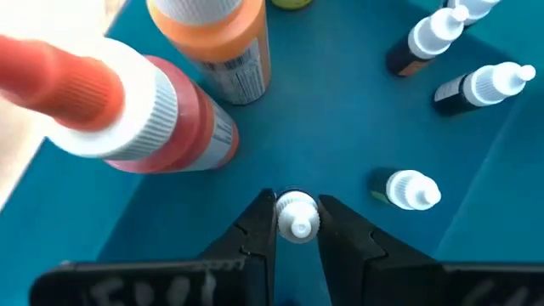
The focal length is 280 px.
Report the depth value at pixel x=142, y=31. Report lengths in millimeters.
151 mm.
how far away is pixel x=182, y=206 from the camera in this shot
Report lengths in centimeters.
15.3 cm.
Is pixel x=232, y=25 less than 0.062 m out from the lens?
No.
